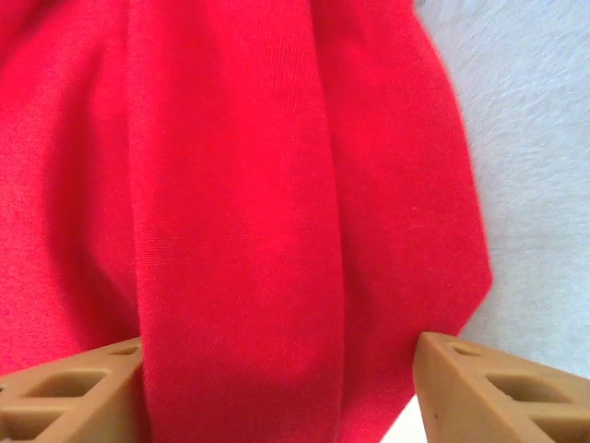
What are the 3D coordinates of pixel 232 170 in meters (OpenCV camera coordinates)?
(-0.014, -0.011, 0.084)

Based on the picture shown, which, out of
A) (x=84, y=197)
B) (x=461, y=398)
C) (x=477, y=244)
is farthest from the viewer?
(x=84, y=197)

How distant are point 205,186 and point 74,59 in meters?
0.073

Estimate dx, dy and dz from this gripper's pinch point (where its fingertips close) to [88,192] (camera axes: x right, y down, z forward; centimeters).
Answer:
(-6.6, -4.2, 2.1)

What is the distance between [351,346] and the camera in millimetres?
90

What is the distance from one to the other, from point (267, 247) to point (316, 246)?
0.45 inches

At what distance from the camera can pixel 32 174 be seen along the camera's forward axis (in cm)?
11.1

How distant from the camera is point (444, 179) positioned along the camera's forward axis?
0.092 m

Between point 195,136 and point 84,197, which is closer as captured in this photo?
point 195,136

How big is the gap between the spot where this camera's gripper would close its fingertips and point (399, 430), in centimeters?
4.5

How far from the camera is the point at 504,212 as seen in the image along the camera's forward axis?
0.092 m

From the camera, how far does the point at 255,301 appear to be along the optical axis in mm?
83

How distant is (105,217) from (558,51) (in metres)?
0.130

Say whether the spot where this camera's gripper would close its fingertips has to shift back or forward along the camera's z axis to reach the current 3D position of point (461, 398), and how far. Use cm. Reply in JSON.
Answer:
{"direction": "back", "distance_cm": 2.3}

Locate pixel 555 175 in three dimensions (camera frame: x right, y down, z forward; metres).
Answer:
(0.064, -0.011, 0.087)

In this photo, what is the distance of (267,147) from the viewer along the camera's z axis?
0.085 meters

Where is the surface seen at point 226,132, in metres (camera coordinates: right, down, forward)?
(-0.015, -0.020, 0.084)

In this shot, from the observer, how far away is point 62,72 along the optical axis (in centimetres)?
11.4

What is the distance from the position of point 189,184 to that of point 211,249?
0.015m

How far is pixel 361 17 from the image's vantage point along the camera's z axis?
0.091 meters

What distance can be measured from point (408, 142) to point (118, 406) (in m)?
0.086

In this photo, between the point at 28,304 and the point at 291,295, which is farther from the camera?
the point at 28,304

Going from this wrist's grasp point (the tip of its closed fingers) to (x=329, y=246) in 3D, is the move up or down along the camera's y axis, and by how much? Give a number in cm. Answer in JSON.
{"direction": "up", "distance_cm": 2.7}

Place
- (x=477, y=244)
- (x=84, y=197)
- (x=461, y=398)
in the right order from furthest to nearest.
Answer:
(x=84, y=197)
(x=477, y=244)
(x=461, y=398)

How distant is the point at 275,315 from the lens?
83 mm

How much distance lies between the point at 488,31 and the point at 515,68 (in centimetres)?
1.1
